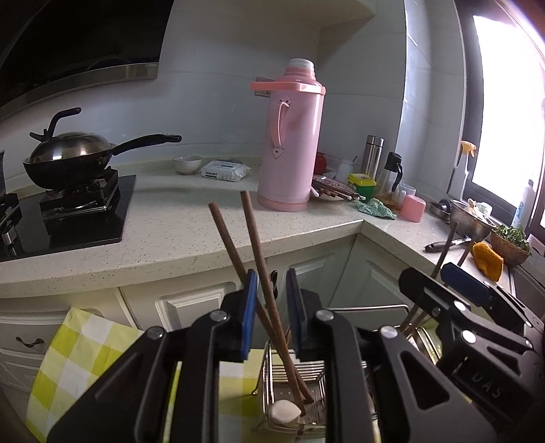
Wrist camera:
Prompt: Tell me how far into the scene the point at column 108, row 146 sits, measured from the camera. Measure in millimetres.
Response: 394 mm

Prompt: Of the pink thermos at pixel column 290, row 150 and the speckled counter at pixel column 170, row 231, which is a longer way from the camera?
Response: the pink thermos

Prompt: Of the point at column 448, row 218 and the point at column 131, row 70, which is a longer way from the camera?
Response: the point at column 448, row 218

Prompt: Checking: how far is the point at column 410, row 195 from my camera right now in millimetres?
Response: 590 mm

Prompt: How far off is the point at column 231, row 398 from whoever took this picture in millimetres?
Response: 198 mm

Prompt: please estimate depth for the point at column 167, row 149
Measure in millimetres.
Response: 731 mm

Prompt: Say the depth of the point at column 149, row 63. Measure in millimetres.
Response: 444 mm

